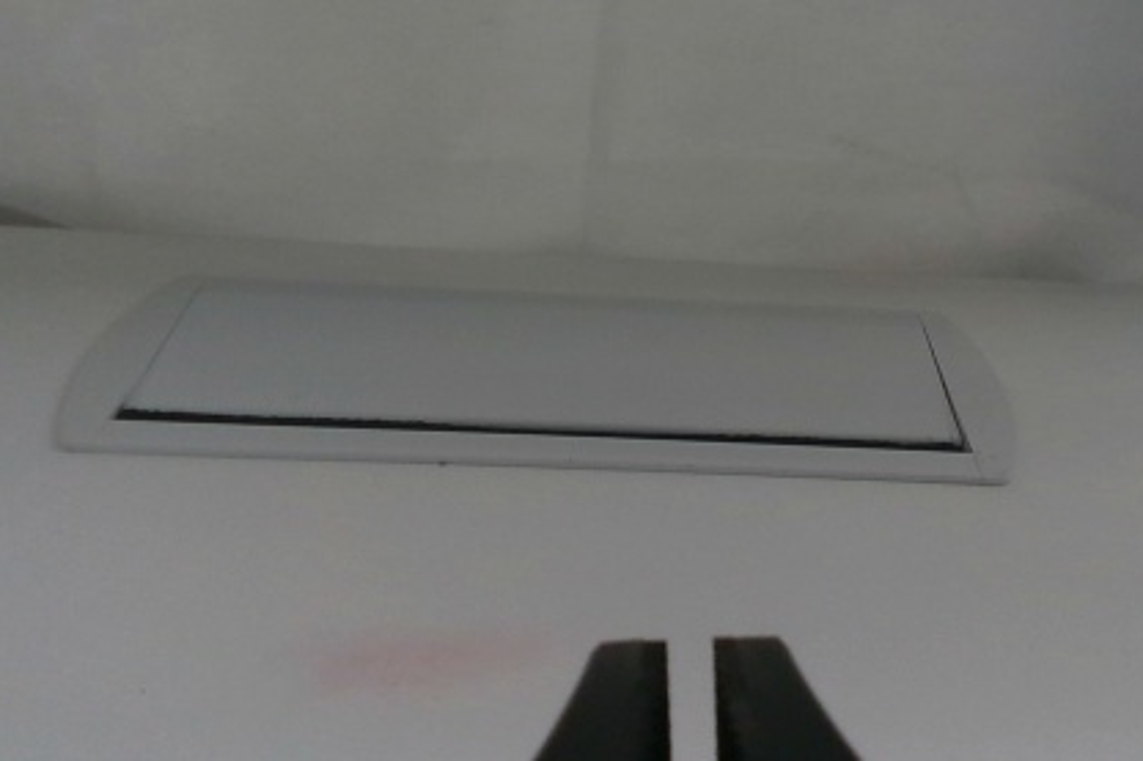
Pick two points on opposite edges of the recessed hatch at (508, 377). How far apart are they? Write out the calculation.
Actual size: about 34.4 cm
Edge pixels: (82, 363), (1000, 394)
Size in pixels = sqrt((1000 - 82)^2 + (394 - 363)^2) = 919 px
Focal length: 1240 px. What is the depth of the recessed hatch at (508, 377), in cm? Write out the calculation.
Depth = focal length * actual size / size in pixels = 1240 * 34.4 / 919 = 46.4 cm
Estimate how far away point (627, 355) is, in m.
0.491
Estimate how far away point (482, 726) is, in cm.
32.5
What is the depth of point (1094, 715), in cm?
34.8
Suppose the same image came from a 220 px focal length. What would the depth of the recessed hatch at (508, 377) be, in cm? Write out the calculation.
Depth = focal length * actual size / size in pixels = 220 * 34.4 / 919 = 8.2 cm
